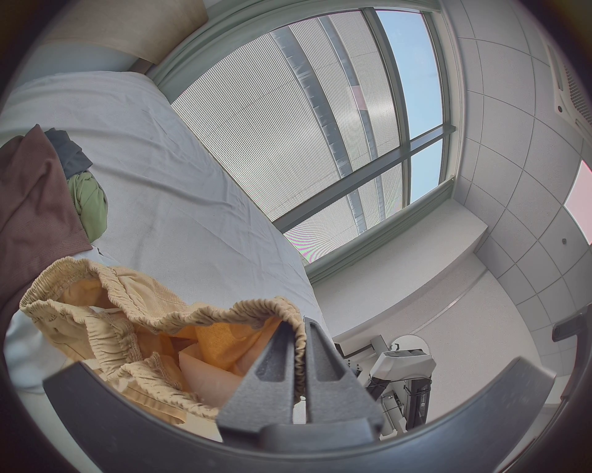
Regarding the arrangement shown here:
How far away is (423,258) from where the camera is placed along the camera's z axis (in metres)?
1.76

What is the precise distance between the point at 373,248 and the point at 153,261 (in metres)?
2.27

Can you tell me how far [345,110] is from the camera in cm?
104.6

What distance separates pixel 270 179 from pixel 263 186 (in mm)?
79

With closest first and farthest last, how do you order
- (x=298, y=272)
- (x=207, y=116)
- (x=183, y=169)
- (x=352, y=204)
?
1. (x=183, y=169)
2. (x=207, y=116)
3. (x=298, y=272)
4. (x=352, y=204)

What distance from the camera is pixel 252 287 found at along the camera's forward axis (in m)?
0.57

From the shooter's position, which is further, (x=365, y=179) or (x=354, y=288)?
(x=354, y=288)

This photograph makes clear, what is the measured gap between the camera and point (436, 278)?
66.80 inches

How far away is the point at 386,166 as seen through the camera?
1.38 m

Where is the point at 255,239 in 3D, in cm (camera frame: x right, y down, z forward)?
(-21.6, 1.4, 86.1)

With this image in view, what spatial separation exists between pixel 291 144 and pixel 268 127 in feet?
0.74

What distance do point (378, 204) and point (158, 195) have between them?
197.8cm

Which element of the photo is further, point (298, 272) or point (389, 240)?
point (389, 240)

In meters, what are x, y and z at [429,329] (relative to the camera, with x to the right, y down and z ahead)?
(2.013, 1.396, 1.734)

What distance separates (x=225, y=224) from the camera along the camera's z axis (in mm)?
643

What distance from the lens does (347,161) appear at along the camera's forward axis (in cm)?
138.0

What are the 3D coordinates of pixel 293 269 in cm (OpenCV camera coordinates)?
(-1.5, 25.6, 121.1)

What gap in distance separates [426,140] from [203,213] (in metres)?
2.22

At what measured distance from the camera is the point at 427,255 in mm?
1753

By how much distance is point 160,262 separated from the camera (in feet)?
0.93

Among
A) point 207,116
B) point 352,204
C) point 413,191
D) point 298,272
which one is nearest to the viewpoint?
point 207,116

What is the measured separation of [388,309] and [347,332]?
592 millimetres
